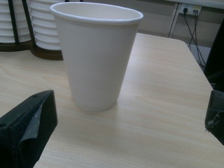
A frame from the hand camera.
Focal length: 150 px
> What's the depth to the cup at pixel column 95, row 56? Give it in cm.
13.6 centimetres
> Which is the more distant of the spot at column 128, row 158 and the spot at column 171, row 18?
The spot at column 171, row 18
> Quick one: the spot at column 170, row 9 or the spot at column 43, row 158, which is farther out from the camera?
The spot at column 170, row 9
